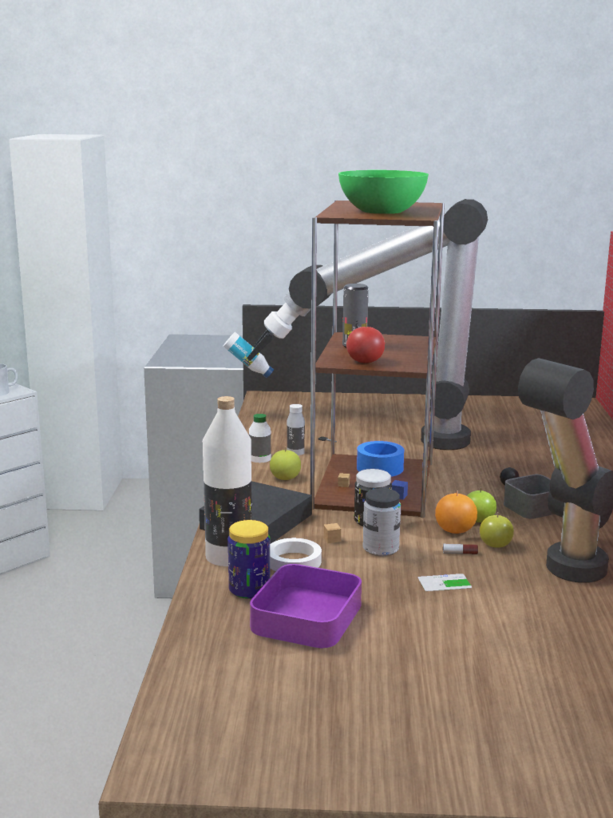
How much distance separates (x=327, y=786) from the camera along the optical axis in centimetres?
126.6

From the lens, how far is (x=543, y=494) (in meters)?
2.045

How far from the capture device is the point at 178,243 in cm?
417.7

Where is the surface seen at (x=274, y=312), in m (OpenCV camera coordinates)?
(-0.080, -0.244, 2.520)

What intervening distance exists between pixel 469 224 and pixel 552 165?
6.660 ft

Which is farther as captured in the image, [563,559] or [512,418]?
[512,418]

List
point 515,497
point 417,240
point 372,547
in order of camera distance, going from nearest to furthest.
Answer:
point 372,547, point 515,497, point 417,240

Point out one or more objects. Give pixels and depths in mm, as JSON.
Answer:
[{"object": "battery", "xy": [460, 549], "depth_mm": 1887}, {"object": "bottle", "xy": [244, 352], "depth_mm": 2539}]

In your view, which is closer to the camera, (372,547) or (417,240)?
(372,547)

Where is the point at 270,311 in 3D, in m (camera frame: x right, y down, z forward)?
(-0.101, -0.277, 2.819)

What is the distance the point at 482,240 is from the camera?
4191mm

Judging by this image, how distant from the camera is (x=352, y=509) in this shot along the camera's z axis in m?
2.080

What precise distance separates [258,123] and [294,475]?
2234mm

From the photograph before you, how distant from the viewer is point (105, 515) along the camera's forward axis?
13.498 feet

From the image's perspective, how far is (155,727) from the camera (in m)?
1.381

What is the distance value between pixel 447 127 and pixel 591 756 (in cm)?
316.7

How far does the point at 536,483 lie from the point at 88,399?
2318 mm

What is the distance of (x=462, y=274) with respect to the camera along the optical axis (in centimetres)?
232.0
